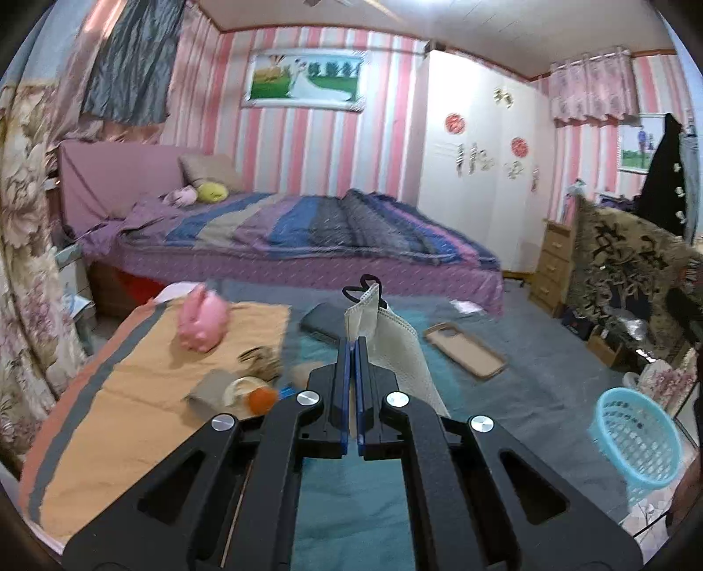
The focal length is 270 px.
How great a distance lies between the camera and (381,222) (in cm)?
132.1

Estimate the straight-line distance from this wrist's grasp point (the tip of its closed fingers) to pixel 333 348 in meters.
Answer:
0.278

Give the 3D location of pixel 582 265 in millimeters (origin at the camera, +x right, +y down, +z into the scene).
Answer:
(1729, -105, 1478)

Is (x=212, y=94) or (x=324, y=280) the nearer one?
(x=324, y=280)

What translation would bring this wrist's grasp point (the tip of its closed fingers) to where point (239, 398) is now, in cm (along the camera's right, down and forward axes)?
(-11.3, 8.6, 11.0)

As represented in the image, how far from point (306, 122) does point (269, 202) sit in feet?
4.308

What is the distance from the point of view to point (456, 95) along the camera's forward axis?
191.4 centimetres

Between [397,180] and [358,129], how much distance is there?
697 millimetres

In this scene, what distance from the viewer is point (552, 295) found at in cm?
174.3

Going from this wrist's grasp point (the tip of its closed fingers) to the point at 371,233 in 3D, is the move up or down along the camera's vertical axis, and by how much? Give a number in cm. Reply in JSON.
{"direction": "up", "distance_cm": 22.3}

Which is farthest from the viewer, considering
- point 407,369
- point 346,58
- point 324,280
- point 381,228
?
point 346,58

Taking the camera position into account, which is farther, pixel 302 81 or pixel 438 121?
pixel 302 81

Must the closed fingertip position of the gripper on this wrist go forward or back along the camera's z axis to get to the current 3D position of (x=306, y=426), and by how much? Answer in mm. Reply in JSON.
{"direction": "back", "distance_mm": 62}

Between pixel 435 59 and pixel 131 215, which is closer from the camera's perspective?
pixel 131 215

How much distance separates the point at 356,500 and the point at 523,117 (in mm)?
3101

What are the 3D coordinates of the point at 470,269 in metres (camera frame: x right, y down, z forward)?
(0.474, -0.039, 1.003)

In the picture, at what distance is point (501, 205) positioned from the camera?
7.461 feet

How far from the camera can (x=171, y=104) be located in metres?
1.547

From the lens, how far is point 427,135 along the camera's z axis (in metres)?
2.049

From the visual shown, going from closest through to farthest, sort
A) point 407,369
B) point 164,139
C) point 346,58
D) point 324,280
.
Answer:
1. point 407,369
2. point 324,280
3. point 164,139
4. point 346,58

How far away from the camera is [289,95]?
2.328 meters

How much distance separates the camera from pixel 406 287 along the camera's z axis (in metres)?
1.012

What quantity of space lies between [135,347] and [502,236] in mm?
2815

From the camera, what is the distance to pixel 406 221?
152.6cm

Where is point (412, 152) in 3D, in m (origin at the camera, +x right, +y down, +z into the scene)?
(0.620, -1.275, 2.470)

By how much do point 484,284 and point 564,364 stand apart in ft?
2.707

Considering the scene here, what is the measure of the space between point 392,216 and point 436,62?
66.45 inches
